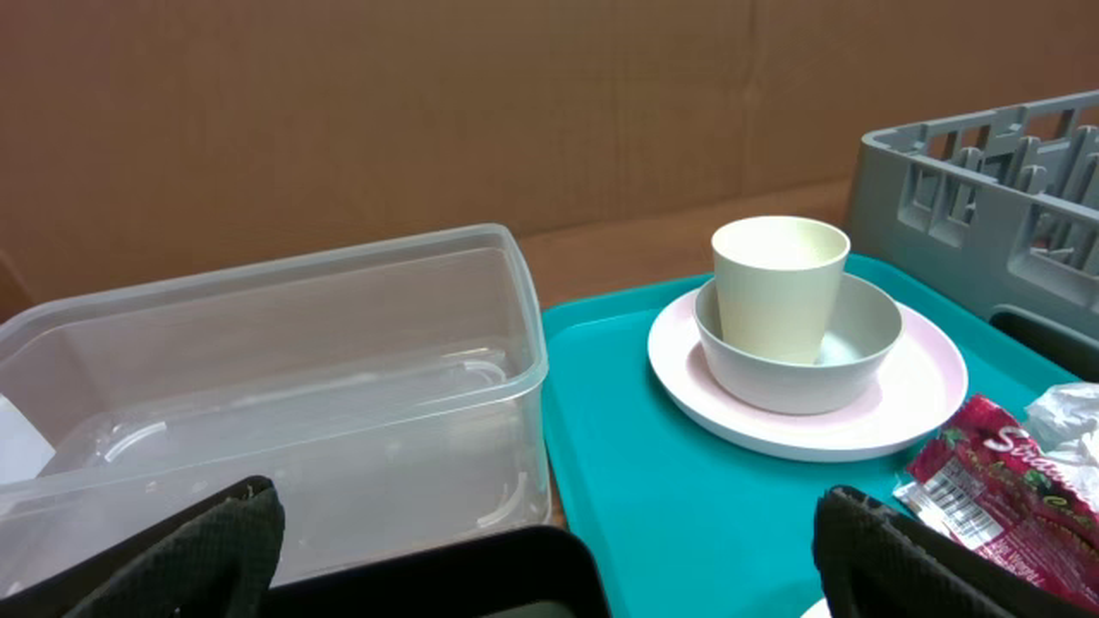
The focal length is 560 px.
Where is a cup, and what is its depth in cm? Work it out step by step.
Location: (780, 254)
Endpoints: (715, 270), (834, 300)
Span in pixels = sqrt((834 - 715)**2 + (300 - 270)**2) = 123 px
Actual span ~ 6.9 cm
Depth = focal length * actual span / span in pixels = 560 * 6.9 / 123 = 31.4 cm
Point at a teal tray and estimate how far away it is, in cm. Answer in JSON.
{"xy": [689, 508], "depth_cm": 28.7}
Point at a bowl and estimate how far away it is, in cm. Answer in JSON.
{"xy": [783, 387], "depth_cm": 31.2}
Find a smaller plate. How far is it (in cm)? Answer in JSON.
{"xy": [914, 395], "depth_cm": 32.2}
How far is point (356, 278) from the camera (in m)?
0.372
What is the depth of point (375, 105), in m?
0.529
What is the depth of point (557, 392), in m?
0.378
